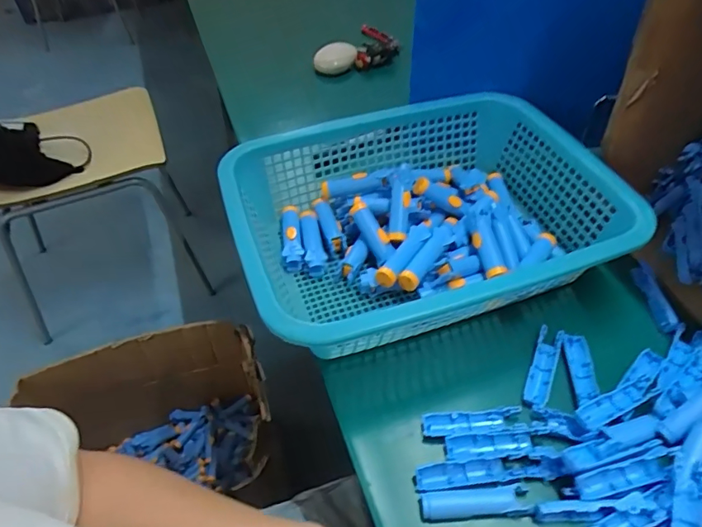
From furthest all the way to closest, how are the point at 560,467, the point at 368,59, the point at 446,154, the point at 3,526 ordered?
the point at 368,59, the point at 446,154, the point at 560,467, the point at 3,526

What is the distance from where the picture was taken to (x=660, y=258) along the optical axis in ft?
1.637

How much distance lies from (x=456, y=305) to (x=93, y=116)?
1.109 meters

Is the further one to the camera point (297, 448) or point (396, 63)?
point (297, 448)

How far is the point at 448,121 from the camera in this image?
559 mm

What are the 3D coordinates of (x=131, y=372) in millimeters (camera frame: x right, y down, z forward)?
(-414, 207, 925)

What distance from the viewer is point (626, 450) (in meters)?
0.354

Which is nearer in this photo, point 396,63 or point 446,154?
point 446,154

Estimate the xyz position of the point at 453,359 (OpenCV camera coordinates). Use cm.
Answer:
(9.0, 8.5, 43.1)

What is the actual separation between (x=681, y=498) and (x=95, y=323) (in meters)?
1.407

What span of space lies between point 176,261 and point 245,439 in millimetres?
635

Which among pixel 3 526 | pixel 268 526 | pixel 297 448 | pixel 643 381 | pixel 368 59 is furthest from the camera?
pixel 297 448

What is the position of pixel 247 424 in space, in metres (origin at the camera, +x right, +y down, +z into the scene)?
(-0.222, 0.344, 1.047)

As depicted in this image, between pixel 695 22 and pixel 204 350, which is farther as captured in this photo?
pixel 204 350

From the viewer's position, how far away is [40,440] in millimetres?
327

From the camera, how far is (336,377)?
1.384ft

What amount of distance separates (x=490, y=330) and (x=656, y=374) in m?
0.137

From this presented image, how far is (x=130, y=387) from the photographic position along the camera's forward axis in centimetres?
95.5

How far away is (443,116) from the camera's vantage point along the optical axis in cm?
55.3

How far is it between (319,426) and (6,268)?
3.331 feet

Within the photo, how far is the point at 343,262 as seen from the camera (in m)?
0.481

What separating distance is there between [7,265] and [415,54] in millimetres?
1393

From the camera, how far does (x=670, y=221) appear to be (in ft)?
1.656
